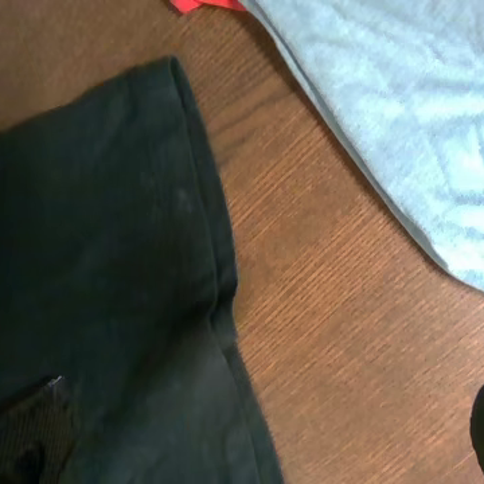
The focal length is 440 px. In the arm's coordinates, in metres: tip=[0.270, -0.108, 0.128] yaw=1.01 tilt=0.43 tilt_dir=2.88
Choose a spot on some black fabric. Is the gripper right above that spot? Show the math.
Black fabric: at (41, 250)
Going straight down, the gripper lands at: (307, 301)
Gap right in the picture: about -0.152 m
Gap up in the picture: about 0.025 m
Picture right, in the arm's axes = (cos(yaw), sin(yaw)) = (cos(1.01), sin(1.01)) = (0.532, 0.847)
Picture up, in the arm's axes = (-sin(yaw), cos(yaw)) = (-0.847, 0.532)
Move = gap right * picture right + gap up * picture up = -0.152 * (0.532, 0.847) + 0.025 * (-0.847, 0.532) = (-0.102, -0.115) m
New position = tip + move = (0.270, -0.108) + (-0.102, -0.115) = (0.168, -0.223) m
Distance to move = sqrt((-0.102)^2 + (-0.115)^2) = 0.154 m
Lined up (within 0.02 m)? 0.154 >= 0.02, so no
